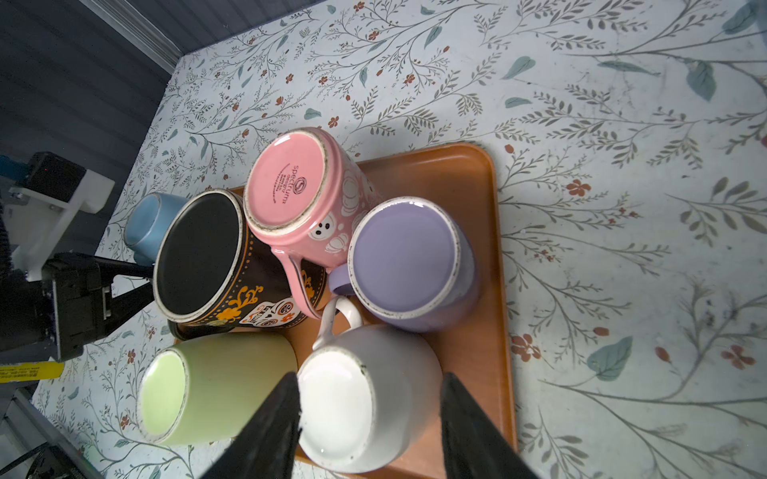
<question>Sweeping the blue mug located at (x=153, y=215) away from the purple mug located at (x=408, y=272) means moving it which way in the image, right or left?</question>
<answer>left</answer>
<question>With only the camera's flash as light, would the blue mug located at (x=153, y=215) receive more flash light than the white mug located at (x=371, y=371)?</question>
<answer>no</answer>
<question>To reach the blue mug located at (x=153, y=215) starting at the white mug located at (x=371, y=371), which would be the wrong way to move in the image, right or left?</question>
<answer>right</answer>
